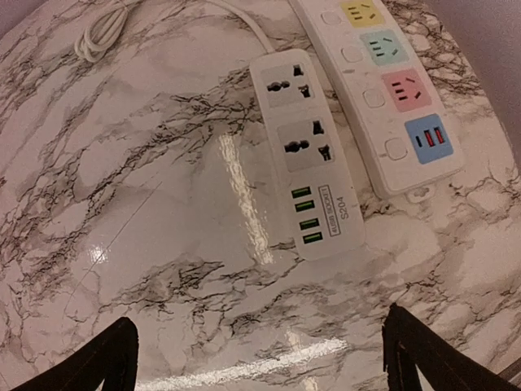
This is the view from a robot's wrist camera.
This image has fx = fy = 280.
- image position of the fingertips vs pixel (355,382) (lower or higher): higher
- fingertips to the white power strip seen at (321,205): 11.0 centimetres
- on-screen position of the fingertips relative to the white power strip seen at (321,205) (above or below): below
